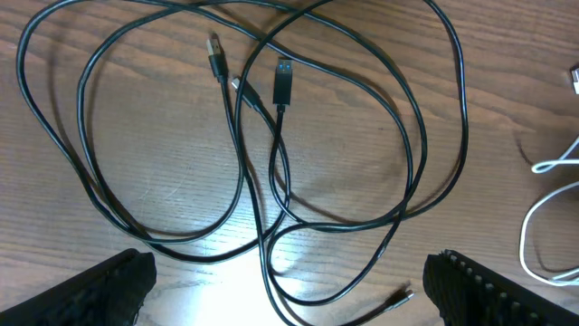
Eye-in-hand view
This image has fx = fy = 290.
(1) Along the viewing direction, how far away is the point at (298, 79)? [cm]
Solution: 26.0
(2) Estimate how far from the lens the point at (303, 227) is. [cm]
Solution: 28.6
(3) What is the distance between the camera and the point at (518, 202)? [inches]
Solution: 12.1
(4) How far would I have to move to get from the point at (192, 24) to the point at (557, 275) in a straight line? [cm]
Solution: 46.3
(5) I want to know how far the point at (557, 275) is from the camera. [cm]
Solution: 33.0
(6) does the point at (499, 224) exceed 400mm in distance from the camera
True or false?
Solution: False
